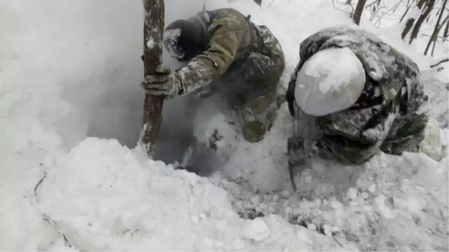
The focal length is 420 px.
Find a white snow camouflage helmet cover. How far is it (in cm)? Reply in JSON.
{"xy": [329, 82], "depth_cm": 164.3}
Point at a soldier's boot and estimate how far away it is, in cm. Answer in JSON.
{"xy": [432, 141], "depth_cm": 214.4}
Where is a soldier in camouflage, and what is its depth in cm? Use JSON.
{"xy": [362, 105], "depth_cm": 173.4}
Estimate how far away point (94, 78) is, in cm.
195.7
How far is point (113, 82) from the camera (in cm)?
210.0
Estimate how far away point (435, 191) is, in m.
1.819
